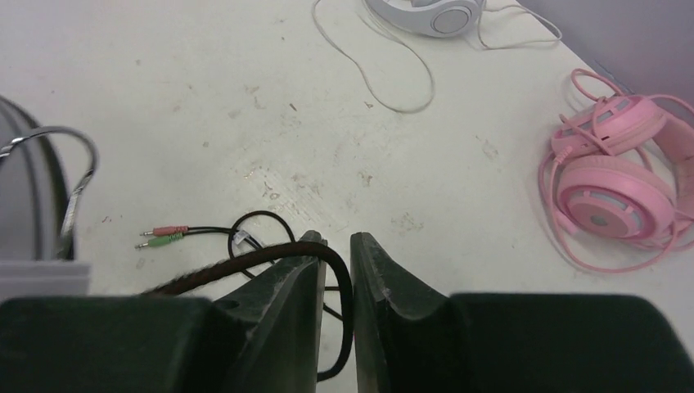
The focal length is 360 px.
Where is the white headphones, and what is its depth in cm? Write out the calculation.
Pixel: (437, 18)
Edges: (383, 18), (479, 18)
Apparent size = 479 - 383 = 96 px
True size: about 11.9 cm
Distance = focal length * true size / apparent size = 360 * 11.9 / 96 = 44.6 cm
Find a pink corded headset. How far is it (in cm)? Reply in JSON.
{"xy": [613, 200], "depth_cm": 34.6}
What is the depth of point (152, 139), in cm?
40.2
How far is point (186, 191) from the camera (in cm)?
39.0
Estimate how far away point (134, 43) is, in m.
0.431
